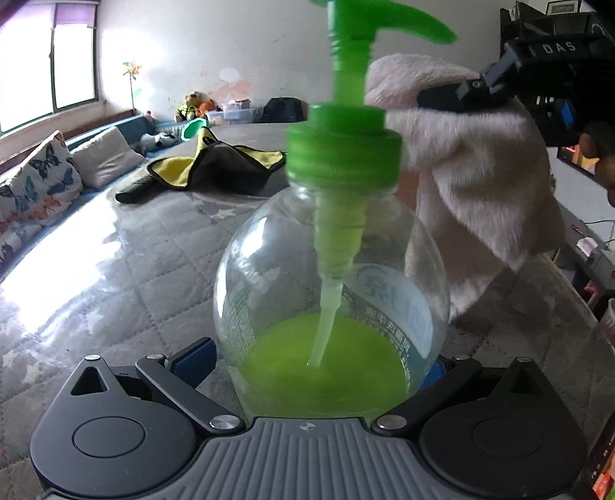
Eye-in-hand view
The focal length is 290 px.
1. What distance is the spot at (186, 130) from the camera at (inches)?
81.4in
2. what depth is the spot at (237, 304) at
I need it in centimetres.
9.5cm
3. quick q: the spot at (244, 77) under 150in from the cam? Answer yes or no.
yes
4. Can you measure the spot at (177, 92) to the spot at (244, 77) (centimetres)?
69.4cm
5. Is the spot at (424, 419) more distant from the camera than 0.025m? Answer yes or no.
yes
